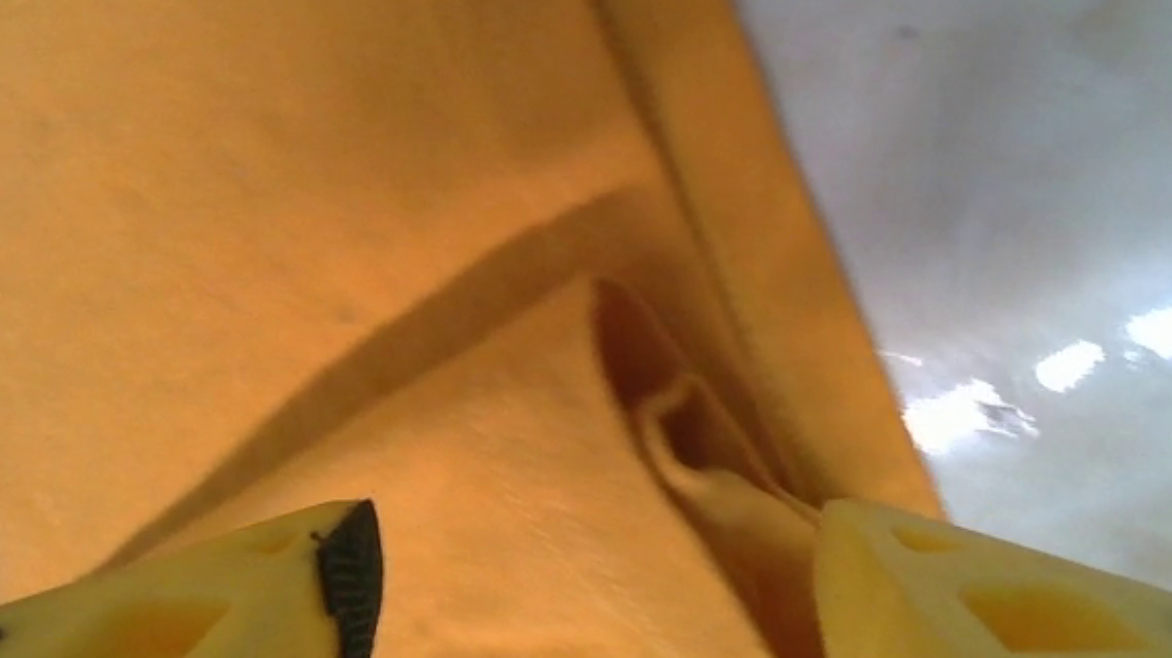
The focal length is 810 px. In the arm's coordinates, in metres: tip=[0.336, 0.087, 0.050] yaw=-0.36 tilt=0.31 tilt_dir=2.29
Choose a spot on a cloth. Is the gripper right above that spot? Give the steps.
Cloth: pixel (367, 173)
Spot straight below the gripper: (640, 436)
Offset right in the image ≈ -0.050 m
Offset up in the image ≈ 0.031 m
Image right, in the arm's axes = (cos(yaw), sin(yaw)) = (cos(-0.36), sin(-0.36)) = (0.936, -0.352)
Image up, in the arm's axes = (-sin(yaw), cos(yaw)) = (0.352, 0.936)
Move = offset right * image right + offset up * image up = -0.050 * (0.936, -0.352) + 0.031 * (0.352, 0.936) = (-0.036, 0.047) m
New position = tip + move = (0.336, 0.087) + (-0.036, 0.047) = (0.300, 0.134) m
Length of the move = sqrt((-0.036)^2 + 0.047^2) = 0.059 m
Lined up (within 0.02 m)? 0.059 >= 0.02, so no
